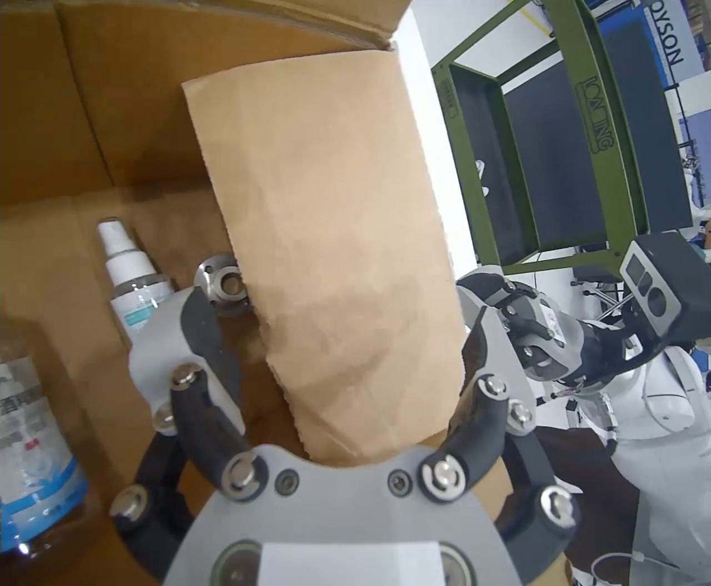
Assess if the small spray bottle seen at column 130, row 271 is at a larger distance from the camera than the spot at column 566, row 210.
No.
Hey, which is nearer the camera, the spot at column 136, row 111 or the spot at column 147, row 171?
The spot at column 136, row 111.
Can you tell how far the spot at column 393, row 446 is from the camera?
15.7 cm.
I need the actual distance from the spot at column 568, row 33 to the small spray bottle seen at column 130, row 271, not the on-screen one.
92.6 cm.
distance camera the spot at column 568, row 33
51.6 cm.
For the spot at column 174, row 140 and the spot at column 465, row 244, whose distance to the camera is larger?
The spot at column 465, row 244.
